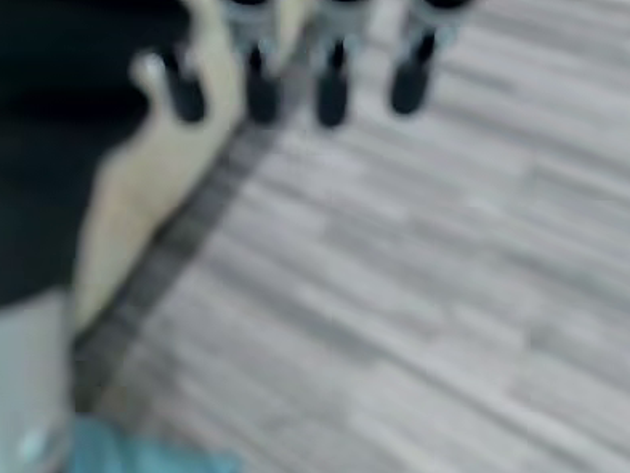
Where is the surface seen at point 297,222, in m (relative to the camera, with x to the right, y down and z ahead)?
(-0.027, -0.022, 0.772)

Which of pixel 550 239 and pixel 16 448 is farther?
pixel 550 239

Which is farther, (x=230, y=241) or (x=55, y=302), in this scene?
(x=230, y=241)

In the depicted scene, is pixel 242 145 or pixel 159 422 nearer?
pixel 159 422

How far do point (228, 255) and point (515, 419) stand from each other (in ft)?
1.453

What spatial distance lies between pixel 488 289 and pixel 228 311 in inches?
14.22

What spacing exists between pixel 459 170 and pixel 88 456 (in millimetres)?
586

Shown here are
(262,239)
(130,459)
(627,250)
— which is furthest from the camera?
(262,239)

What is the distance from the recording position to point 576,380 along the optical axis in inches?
23.96

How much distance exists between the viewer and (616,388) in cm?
59.7

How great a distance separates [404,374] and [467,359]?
3.10 inches

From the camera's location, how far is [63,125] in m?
0.059

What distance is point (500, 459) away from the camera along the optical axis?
592 mm

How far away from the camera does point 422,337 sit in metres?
0.662

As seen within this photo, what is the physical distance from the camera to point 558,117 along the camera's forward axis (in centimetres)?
74.9

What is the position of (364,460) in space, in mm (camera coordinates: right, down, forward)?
(59, 265, 619)

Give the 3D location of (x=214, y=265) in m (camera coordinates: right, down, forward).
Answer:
(-0.155, 0.044, 0.777)

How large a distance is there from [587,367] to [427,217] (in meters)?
0.268

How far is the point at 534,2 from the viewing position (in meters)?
0.841

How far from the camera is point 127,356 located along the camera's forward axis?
0.749 m

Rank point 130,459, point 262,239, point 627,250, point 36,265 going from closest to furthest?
point 36,265
point 130,459
point 627,250
point 262,239

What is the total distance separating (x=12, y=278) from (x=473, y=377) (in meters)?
0.630

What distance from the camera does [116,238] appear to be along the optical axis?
0.684 m
